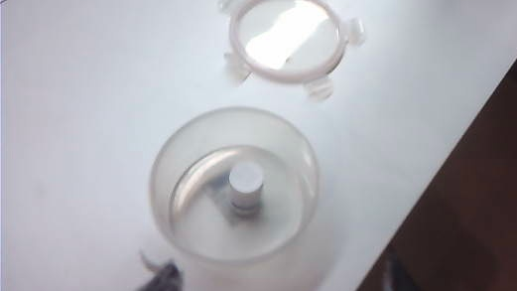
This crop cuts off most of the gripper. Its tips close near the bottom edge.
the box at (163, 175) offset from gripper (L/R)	Left 17 centimetres
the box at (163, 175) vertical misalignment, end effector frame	Down 23 centimetres
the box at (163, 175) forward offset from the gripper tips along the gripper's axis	31 centimetres
